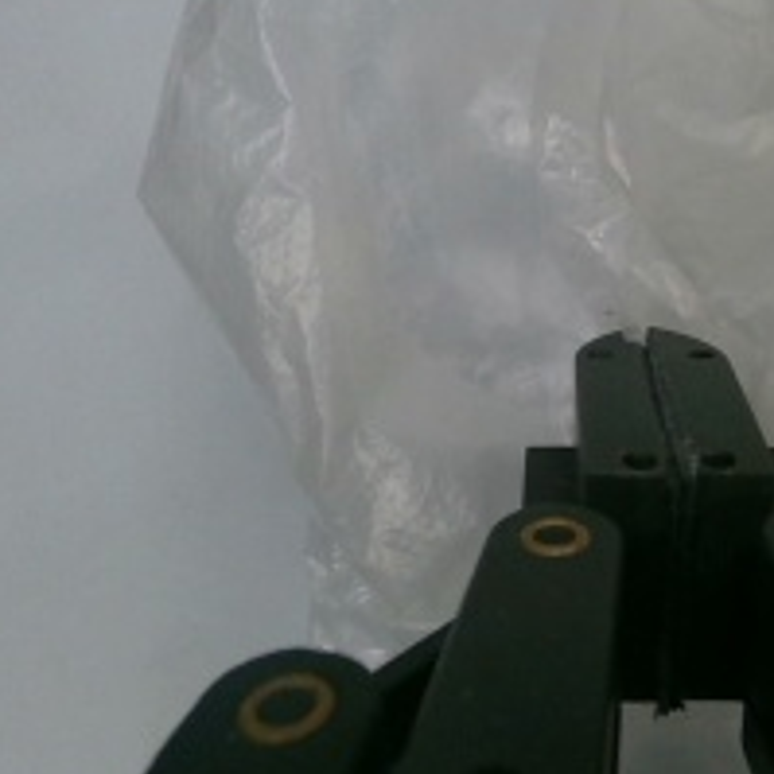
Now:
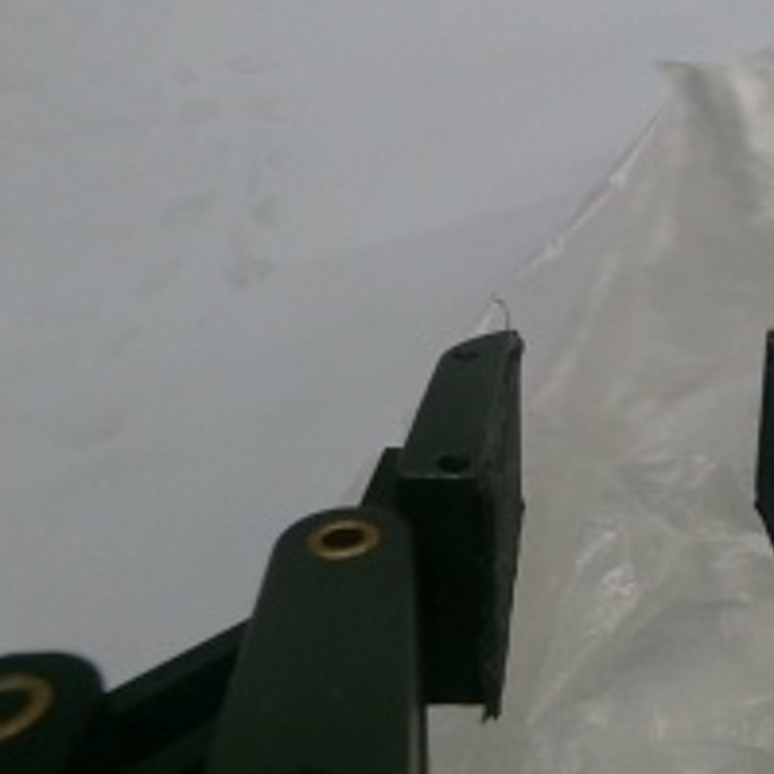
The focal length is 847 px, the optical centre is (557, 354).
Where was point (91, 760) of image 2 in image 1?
on the gripper
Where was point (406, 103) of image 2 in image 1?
out of view
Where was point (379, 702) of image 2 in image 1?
on the gripper
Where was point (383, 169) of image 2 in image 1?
out of view
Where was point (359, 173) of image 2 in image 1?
out of view
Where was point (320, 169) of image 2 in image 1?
out of view
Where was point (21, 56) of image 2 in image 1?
out of view
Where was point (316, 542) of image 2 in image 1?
on the gripper
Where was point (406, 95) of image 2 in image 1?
out of view
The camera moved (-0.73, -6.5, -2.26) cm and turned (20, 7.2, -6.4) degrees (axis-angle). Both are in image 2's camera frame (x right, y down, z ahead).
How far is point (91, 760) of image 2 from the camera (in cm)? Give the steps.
Match in image 1: it moves with the camera, so can't triangulate
Depth ≈ 5.5 cm
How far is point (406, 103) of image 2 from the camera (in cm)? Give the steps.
Match in image 1: out of view, so can't triangulate
Depth ≈ 27.2 cm
